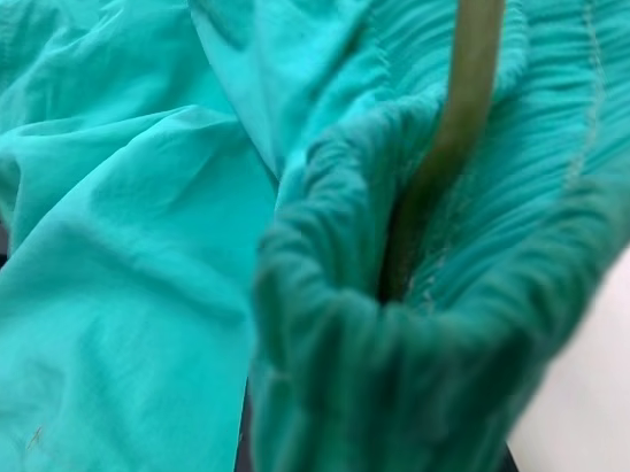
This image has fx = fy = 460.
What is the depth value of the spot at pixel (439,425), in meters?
0.071 meters
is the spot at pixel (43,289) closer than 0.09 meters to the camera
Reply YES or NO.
NO
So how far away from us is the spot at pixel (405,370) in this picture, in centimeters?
6.8 centimeters
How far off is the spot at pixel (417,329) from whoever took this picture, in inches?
2.7 inches
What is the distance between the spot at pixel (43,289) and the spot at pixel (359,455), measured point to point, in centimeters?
9.4 centimeters
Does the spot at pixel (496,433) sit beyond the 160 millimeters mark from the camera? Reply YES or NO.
NO
